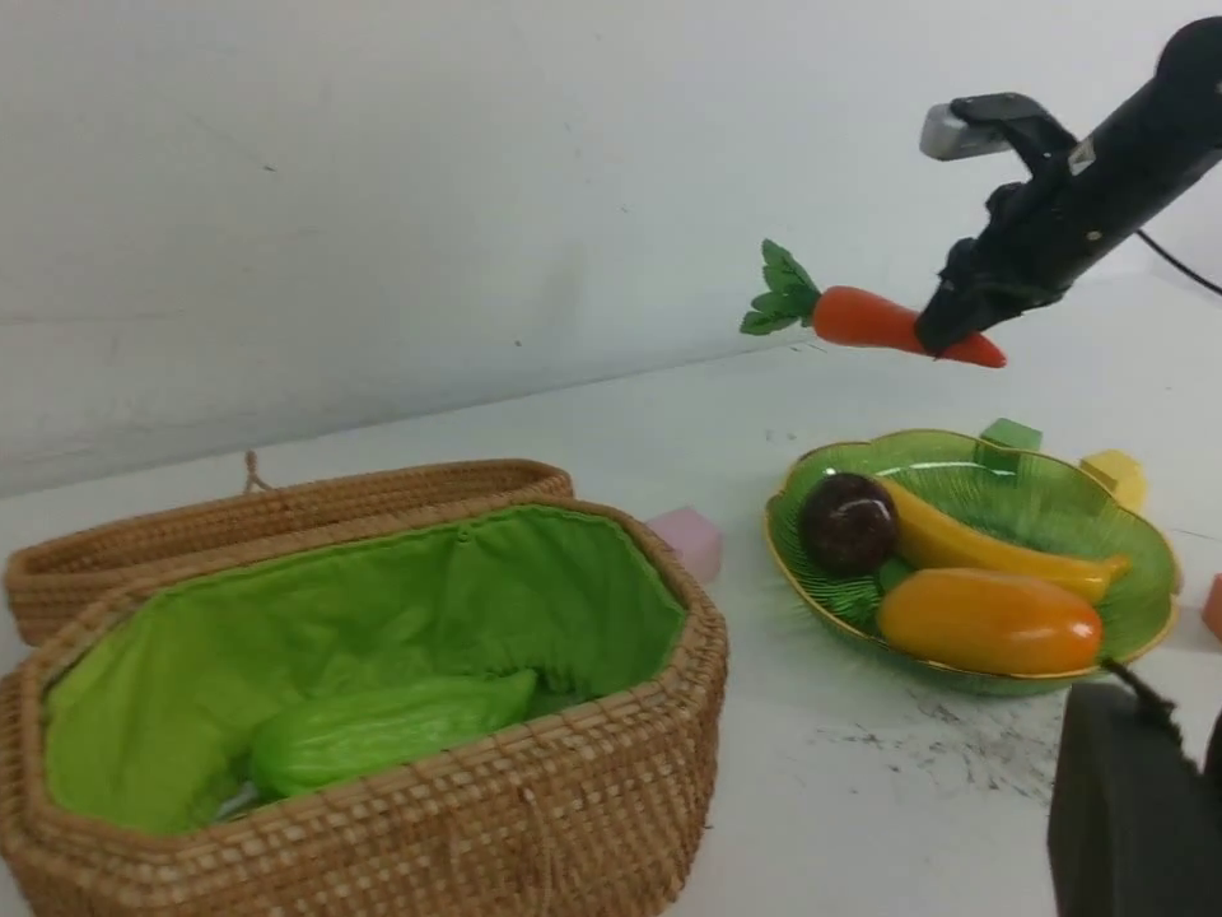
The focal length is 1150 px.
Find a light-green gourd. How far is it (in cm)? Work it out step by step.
Position in the image: (344, 736)
Endpoints: (251, 763), (535, 679)
Apparent size = √((535 - 251)² + (763 - 679)²) = 296 px
Actual size ≈ 12.9 cm
Distance = focal length × actual size / apparent size = 1150 × 12.9 / 296 = 50.1 cm
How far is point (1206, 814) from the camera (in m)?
0.091
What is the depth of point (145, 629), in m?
0.485
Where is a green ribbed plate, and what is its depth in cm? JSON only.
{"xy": [1022, 494], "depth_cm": 76.1}
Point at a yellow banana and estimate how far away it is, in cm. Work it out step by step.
Position in the image: (937, 543)
Endpoints: (898, 521), (1106, 590)
Apparent size = √((1106 - 898)² + (590 - 521)²) = 219 px
Actual size ≈ 12.5 cm
Distance = focal length × actual size / apparent size = 1150 × 12.5 / 219 = 65.6 cm
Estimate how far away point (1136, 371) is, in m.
1.013
